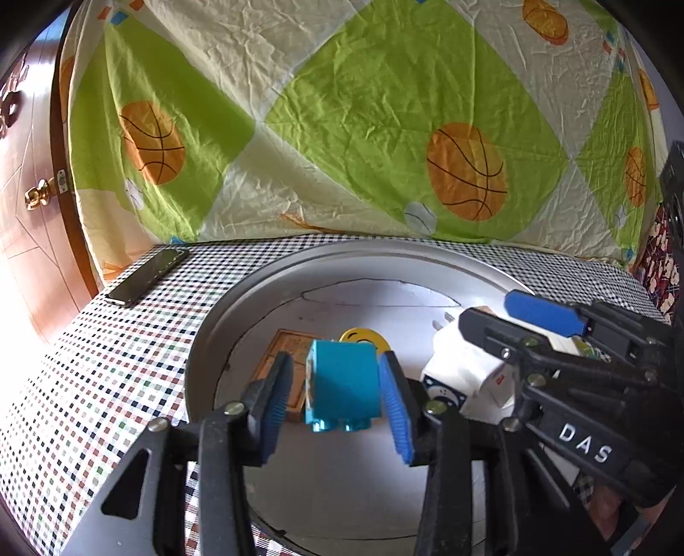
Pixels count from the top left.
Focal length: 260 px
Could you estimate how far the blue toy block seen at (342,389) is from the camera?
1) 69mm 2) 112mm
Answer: 2
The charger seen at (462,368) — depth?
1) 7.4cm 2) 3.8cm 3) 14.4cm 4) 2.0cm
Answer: 3
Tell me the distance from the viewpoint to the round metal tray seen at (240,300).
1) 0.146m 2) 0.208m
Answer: 2
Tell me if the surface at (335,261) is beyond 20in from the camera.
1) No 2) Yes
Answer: 1
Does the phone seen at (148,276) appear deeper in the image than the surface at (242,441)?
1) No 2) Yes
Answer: 2
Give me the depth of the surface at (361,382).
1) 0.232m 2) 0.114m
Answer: 2
